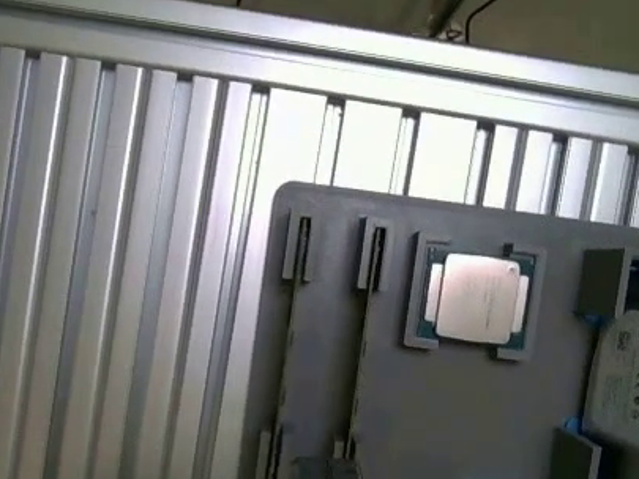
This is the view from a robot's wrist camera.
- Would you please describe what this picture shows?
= A grey board holding a silver processor chip and two thin upright parts in slots rests on a ridged silver metal surface, with a rounded grey object partly visible at the right edge.
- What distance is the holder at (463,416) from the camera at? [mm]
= 319
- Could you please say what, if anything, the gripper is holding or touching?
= Nothing that can be seen
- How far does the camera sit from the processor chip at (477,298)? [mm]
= 309
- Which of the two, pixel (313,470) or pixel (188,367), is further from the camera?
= pixel (188,367)
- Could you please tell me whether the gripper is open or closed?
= Can't tell from this view
